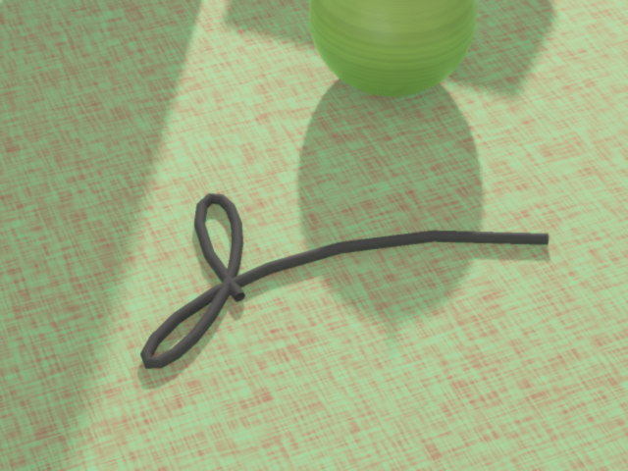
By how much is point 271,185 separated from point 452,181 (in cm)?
7.5

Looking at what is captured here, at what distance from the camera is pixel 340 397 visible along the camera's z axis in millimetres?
516

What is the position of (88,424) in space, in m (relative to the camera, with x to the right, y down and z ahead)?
(-0.078, 0.065, 0.505)

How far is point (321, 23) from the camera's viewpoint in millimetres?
614

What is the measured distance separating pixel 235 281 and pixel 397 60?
0.122 m

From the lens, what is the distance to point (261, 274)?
0.556 m

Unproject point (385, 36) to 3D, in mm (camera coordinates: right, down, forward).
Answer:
(29, -81, 598)

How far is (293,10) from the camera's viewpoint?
27.17 inches

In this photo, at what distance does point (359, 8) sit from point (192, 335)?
0.520 feet

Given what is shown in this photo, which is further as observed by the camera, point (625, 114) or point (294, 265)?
point (625, 114)

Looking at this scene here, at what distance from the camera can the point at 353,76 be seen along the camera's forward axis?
617 mm

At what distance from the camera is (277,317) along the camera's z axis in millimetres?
544

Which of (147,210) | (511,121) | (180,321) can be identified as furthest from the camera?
(511,121)

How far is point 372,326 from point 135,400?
0.301ft

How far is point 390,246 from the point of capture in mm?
570

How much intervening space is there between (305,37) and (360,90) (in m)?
0.054

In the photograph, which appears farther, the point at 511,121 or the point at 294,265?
the point at 511,121

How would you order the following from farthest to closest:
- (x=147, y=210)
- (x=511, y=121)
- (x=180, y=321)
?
1. (x=511, y=121)
2. (x=147, y=210)
3. (x=180, y=321)

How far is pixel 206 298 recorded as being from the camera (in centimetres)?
54.4

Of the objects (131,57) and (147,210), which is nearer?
(147,210)

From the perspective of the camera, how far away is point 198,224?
1.882ft

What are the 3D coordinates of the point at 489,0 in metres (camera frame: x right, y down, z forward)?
(0.083, -0.112, 0.699)

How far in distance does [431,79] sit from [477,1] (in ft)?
0.319
